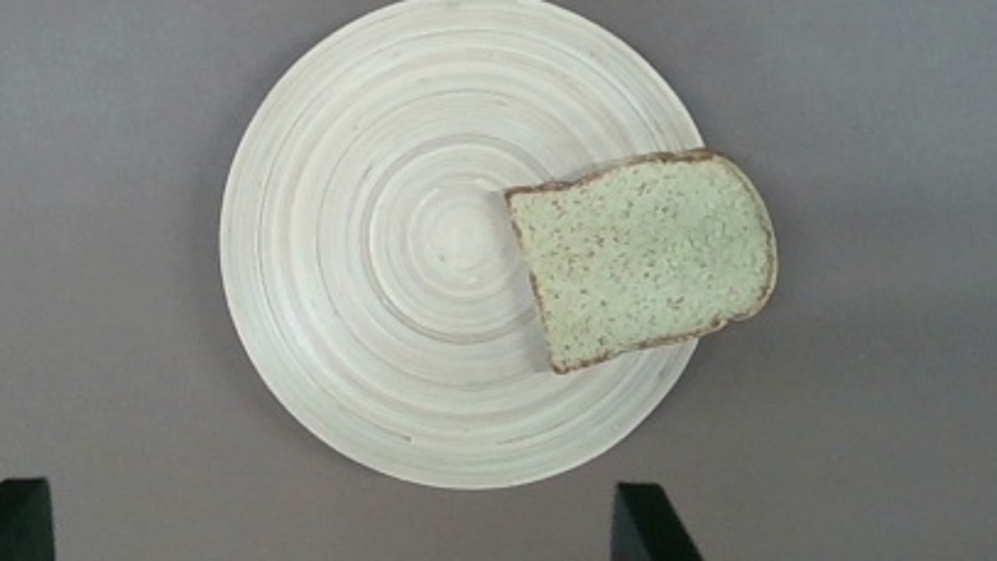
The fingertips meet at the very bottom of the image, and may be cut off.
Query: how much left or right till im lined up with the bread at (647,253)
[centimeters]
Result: 16.0cm right.
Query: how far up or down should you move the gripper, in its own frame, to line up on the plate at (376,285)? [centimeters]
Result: 4.3cm down.
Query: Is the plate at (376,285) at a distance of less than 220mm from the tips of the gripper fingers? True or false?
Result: False.
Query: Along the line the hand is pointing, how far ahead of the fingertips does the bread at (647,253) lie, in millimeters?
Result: About 395mm.
